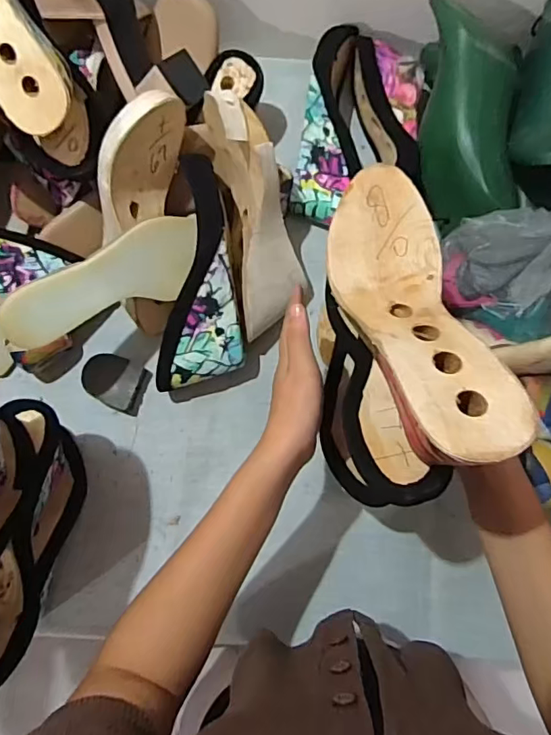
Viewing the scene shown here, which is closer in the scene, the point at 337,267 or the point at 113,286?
the point at 337,267

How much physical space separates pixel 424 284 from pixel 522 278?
6.43 inches

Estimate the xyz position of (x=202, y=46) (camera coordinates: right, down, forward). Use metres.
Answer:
(-0.079, -0.346, 0.563)

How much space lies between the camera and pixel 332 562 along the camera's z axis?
54.2cm

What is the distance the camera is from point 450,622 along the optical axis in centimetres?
53.6

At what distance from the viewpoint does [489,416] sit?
25.7 centimetres

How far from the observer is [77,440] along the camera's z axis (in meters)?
0.57

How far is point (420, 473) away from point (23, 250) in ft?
1.43

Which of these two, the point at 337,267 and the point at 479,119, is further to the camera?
the point at 479,119

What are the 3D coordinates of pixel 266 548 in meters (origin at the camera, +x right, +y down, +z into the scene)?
(-0.010, 0.189, 0.546)

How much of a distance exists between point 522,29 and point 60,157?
52.5cm

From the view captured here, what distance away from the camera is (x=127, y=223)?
0.52 metres

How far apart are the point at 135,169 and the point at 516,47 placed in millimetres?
444

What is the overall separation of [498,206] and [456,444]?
332 millimetres

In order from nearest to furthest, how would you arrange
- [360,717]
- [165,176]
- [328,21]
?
1. [360,717]
2. [165,176]
3. [328,21]

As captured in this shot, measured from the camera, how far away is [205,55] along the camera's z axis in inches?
22.23

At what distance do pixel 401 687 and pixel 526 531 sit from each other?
153mm

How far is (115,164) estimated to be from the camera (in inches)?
19.02

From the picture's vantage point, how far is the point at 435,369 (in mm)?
280

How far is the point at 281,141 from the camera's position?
2.048ft

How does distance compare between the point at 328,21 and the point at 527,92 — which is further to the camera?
the point at 328,21

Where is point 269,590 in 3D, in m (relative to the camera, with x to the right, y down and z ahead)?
(-0.006, 0.229, 0.534)

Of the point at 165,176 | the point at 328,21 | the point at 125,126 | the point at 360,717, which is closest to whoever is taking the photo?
the point at 360,717
